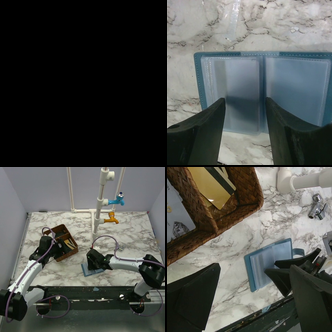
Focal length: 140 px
(1) Would you say the woven basket located at column 234, row 215 is less than 9.3 cm from the gripper's fingertips? (Y/N)
Solution: N
